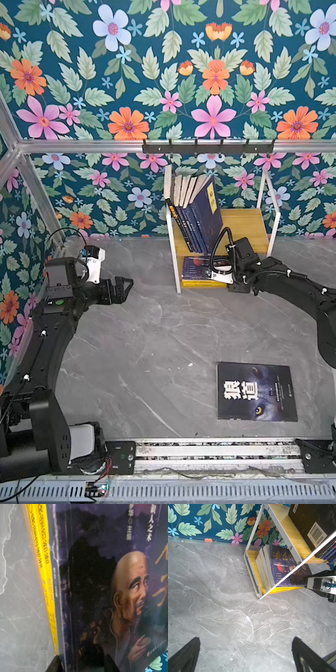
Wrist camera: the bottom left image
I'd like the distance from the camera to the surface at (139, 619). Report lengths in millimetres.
Its depth is about 111 millimetres.
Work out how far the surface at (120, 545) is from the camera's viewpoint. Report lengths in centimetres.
That's 7.9 centimetres.
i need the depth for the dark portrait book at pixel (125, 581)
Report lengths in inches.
It's about 3.5 inches away.
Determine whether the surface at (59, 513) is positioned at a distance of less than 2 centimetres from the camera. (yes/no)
no
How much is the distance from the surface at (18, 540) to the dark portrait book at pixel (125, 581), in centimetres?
About 11.2 centimetres.
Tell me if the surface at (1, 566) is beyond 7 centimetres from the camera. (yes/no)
yes
